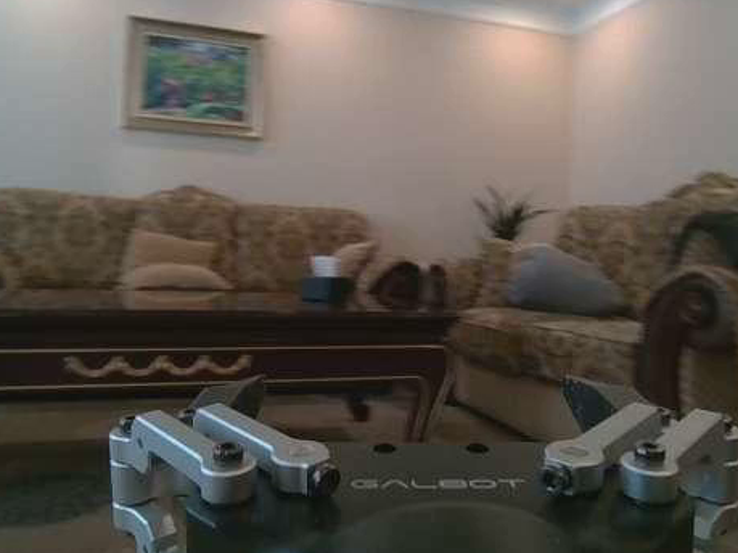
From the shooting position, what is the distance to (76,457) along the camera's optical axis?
6.700 feet

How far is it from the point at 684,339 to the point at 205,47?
3.19m

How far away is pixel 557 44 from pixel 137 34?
283.0 centimetres

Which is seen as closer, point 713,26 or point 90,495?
point 90,495

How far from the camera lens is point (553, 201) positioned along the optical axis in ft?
14.48

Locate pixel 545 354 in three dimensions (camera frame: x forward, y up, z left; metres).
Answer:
(2.073, -0.256, -0.583)

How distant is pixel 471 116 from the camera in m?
4.23

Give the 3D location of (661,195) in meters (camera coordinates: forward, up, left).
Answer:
(3.506, 0.463, -1.665)

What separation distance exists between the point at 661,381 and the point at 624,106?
279.6 cm

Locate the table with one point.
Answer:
[153,338]

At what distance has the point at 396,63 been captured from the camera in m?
4.07

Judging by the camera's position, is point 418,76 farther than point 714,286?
Yes

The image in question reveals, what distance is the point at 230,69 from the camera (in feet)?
12.35

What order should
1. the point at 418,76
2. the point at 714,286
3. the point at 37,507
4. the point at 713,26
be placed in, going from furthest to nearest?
the point at 418,76, the point at 713,26, the point at 37,507, the point at 714,286

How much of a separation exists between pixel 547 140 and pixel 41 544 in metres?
3.89

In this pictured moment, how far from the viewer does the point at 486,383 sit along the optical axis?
255.9cm

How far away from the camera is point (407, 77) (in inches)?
161.28

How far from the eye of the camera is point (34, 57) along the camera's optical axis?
3475 mm
